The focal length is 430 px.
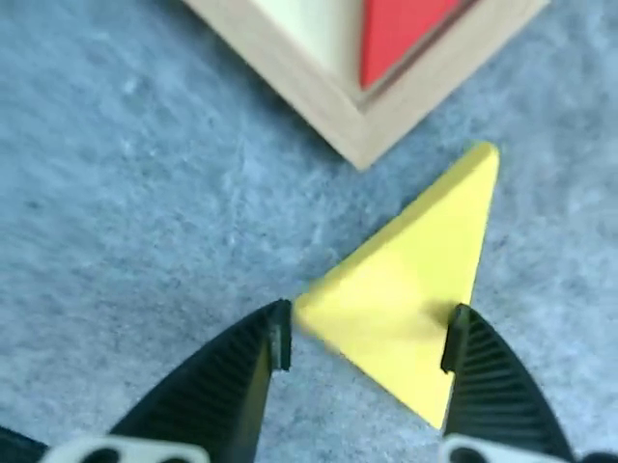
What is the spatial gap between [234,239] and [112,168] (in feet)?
0.118

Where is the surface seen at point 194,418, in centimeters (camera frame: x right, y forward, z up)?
(-2.3, 8.2, -3.5)

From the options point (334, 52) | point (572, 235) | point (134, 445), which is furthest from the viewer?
point (572, 235)

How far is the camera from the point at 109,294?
0.132 meters

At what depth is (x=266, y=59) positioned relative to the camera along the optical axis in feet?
0.298

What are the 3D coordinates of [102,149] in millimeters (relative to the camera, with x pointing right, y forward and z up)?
(-55, 110, 21)

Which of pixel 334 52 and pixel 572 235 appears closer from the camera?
pixel 334 52

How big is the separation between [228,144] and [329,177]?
27 millimetres

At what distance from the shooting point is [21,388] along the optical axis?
0.500 feet

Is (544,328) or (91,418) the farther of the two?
(91,418)

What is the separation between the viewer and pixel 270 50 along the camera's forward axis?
0.090 meters

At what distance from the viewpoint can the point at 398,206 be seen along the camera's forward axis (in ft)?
0.379

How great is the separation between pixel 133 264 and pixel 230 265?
28 millimetres

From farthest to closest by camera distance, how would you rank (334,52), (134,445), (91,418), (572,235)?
(91,418), (572,235), (334,52), (134,445)

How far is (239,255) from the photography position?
4.88 inches

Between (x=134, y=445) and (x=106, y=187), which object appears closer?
(x=134, y=445)

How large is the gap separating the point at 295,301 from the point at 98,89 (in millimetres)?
75

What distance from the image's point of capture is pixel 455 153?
0.109m

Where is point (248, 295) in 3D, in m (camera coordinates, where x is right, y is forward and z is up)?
(-0.022, 0.131, -0.019)

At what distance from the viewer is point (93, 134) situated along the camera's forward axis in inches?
4.27

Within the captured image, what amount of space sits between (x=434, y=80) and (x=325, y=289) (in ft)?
0.188

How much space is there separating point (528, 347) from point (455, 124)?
77 mm

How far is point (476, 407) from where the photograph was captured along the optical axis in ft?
0.287
